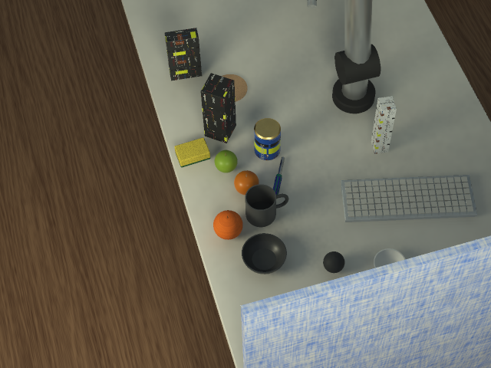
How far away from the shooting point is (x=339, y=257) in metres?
2.491

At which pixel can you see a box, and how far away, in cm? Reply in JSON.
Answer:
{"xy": [383, 124], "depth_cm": 261.2}

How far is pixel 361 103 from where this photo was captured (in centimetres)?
278.3

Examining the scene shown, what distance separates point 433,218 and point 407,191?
104 millimetres

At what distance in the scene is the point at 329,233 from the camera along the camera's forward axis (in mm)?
2591

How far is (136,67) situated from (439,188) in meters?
1.667

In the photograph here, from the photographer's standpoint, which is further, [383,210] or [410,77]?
[410,77]

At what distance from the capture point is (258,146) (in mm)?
2673

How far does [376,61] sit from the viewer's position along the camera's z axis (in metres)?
2.670

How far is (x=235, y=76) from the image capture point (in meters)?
2.884

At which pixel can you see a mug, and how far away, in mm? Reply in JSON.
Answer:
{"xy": [262, 205], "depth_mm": 2638}

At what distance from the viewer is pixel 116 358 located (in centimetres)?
322.7

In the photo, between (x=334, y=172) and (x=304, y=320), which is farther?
(x=334, y=172)

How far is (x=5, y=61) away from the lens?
393.4 centimetres

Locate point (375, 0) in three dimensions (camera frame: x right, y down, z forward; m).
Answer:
(0.412, -0.582, 3.046)

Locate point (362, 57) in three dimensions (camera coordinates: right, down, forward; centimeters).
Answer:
(32.2, -35.0, 264.7)

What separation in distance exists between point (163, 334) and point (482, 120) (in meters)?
1.289

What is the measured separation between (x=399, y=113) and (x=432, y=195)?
0.303 m
